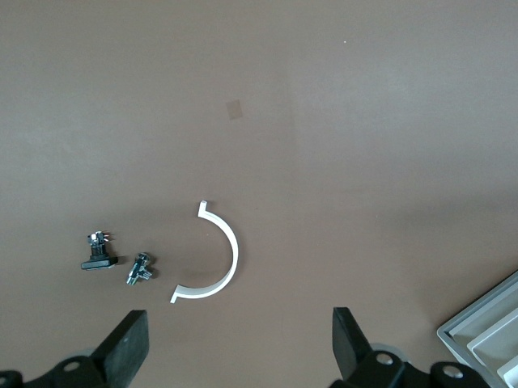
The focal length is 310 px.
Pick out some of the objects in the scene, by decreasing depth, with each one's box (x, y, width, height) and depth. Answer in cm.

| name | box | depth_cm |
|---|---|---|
| white curved plastic part | [170, 200, 69, 103] | 56.5 |
| small metal connector | [126, 252, 26, 33] | 55.4 |
| small metal connector | [81, 231, 37, 39] | 54.1 |
| gray plastic tray | [437, 272, 81, 116] | 50.5 |

